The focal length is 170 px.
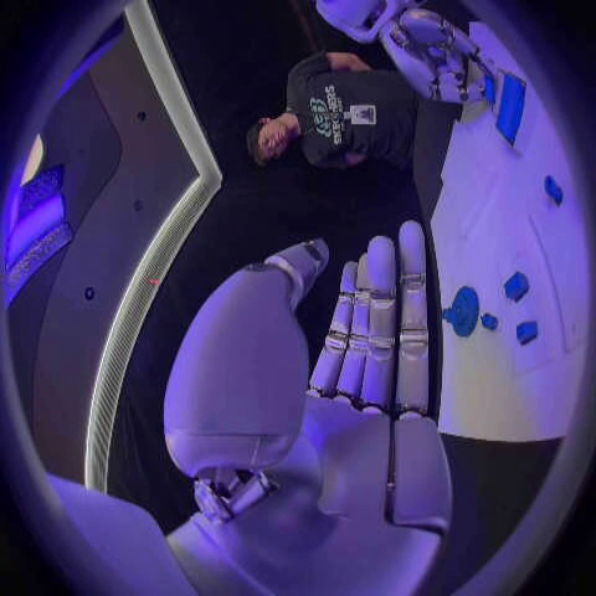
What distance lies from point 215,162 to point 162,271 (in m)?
0.815

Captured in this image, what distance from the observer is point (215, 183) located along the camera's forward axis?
1.189 m

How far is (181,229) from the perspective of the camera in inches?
42.51

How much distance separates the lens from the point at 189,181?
106.2 centimetres

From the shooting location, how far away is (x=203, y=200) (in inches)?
45.04

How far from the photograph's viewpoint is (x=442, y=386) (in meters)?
0.262

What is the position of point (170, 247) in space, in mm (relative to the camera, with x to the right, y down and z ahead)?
(-985, -316, 1048)

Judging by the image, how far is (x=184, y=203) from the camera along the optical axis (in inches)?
41.48

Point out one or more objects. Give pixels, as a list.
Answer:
- disc [465, 309]

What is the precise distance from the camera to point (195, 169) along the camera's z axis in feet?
3.493

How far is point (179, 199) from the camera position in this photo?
1.049 metres

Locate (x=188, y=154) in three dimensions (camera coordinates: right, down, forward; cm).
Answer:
(-89.1, -92.0, 98.4)
